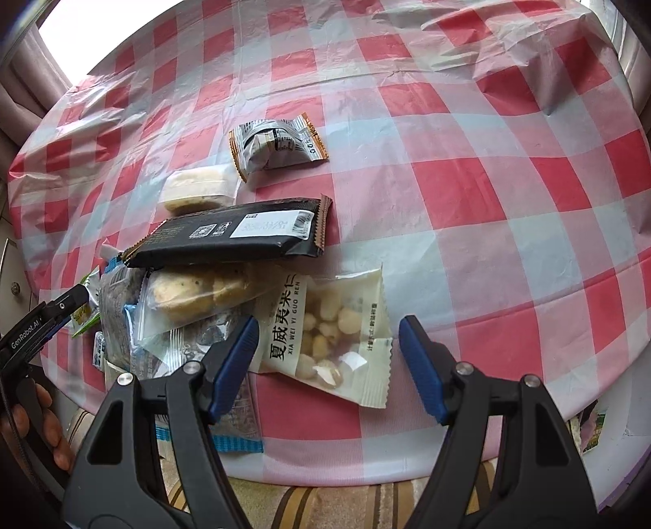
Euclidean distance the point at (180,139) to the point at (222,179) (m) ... 0.132
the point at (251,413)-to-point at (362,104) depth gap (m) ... 0.085
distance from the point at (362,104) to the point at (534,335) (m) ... 0.224
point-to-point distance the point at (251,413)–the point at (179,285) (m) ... 0.080
